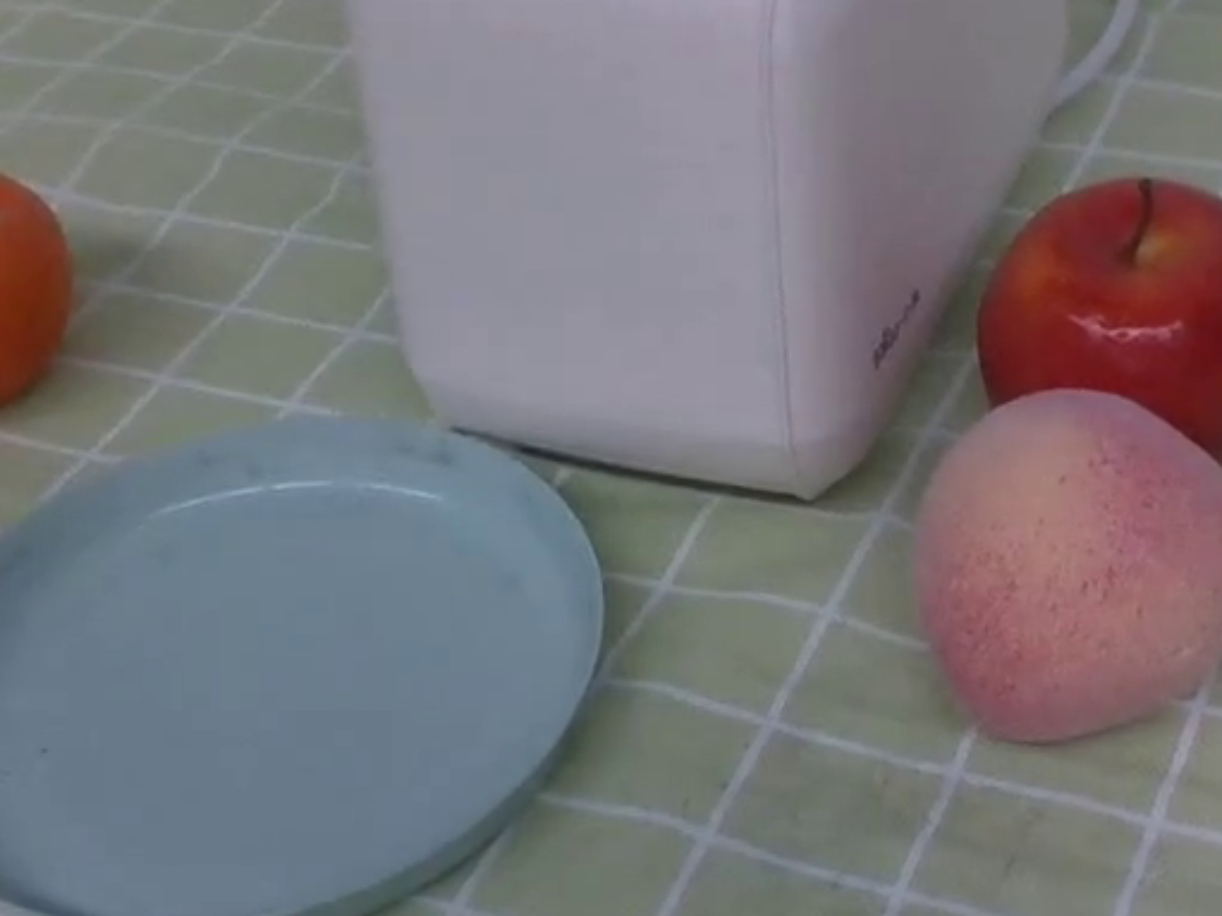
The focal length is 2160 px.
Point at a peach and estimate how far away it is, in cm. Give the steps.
Position in the image: (1091, 544)
Edges: (940, 665), (1213, 460)
Size in the image = √((1213 - 940)² + (665 - 460)²) = 341 px
Actual size ≈ 7.7 cm
Distance = focal length · actual size / size in the image = 2160 · 7.7 / 341 = 48.8 cm
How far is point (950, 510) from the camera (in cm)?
50.7
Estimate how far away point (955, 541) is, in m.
0.502
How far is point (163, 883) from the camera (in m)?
0.533
